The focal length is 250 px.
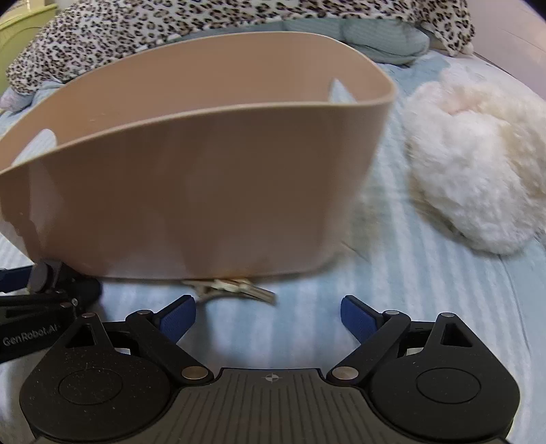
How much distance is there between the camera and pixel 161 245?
11.9 cm

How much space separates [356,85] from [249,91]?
14.0cm

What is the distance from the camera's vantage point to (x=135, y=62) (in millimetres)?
192

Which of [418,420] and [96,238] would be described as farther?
[96,238]

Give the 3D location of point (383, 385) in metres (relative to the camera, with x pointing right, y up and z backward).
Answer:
(0.027, -0.035, -0.050)

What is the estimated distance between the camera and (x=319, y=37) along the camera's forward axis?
16.8 cm

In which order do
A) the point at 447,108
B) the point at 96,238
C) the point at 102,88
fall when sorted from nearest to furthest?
the point at 96,238, the point at 447,108, the point at 102,88

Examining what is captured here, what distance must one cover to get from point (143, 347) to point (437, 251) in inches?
8.07

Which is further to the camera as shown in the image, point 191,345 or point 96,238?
point 191,345

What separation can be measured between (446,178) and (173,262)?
18.6 centimetres

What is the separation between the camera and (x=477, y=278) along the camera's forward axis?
16.0cm

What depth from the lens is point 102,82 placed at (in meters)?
0.199

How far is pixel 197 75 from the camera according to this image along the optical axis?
0.215m

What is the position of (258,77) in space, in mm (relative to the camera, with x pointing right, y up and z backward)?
(-13, 164, -220)

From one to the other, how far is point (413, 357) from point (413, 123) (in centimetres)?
18.5

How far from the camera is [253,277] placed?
165mm

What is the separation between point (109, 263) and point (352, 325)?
144 millimetres

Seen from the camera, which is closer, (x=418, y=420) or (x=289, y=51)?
(x=418, y=420)

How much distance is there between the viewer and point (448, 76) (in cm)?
16.7

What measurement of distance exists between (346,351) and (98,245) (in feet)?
0.507

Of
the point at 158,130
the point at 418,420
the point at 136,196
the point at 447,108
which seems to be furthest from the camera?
the point at 447,108

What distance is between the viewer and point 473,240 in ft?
0.554

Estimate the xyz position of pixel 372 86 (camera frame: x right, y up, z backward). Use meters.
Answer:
(0.052, 0.078, -0.106)
